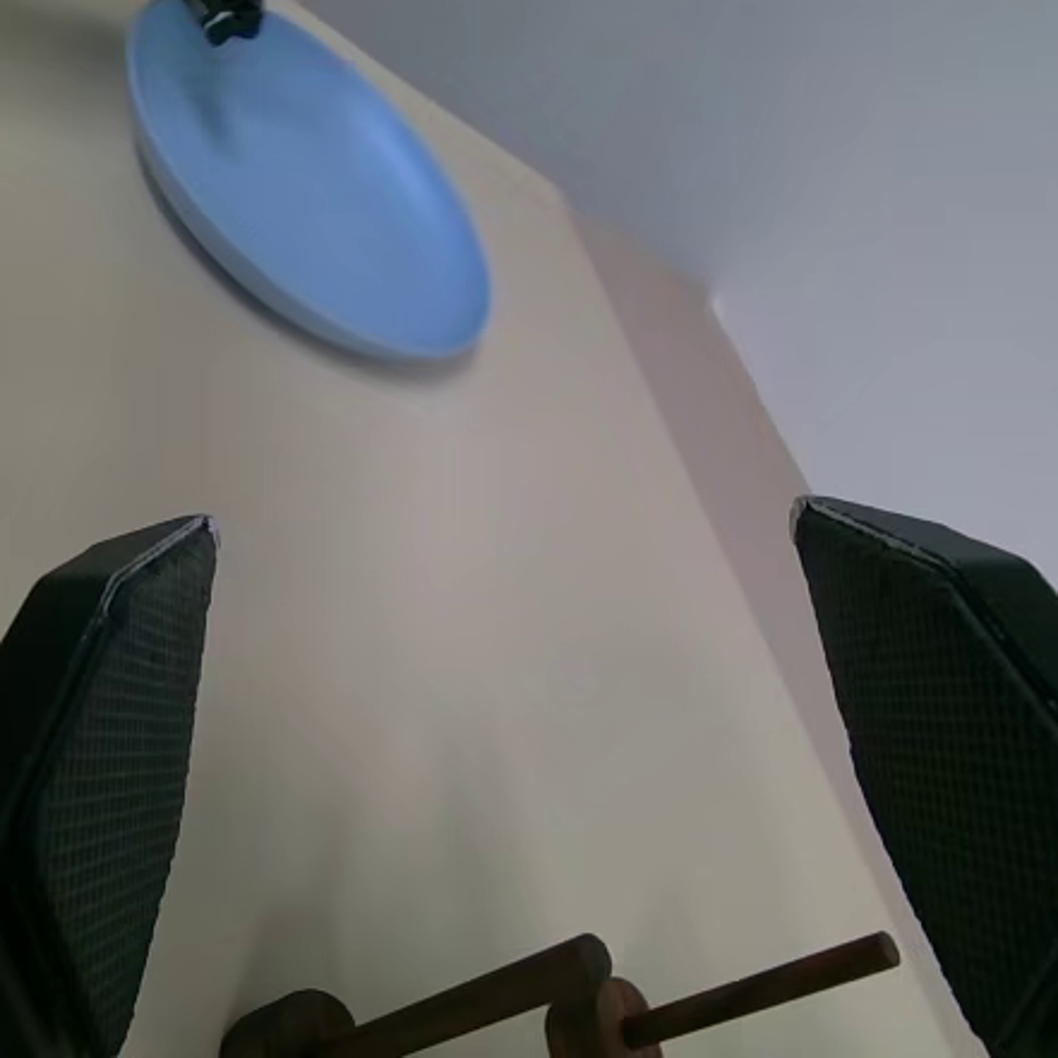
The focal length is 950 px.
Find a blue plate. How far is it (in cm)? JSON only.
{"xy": [291, 169], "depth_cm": 41.4}
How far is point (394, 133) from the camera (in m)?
0.475
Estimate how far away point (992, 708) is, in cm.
6.7
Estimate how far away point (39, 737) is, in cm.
6.1
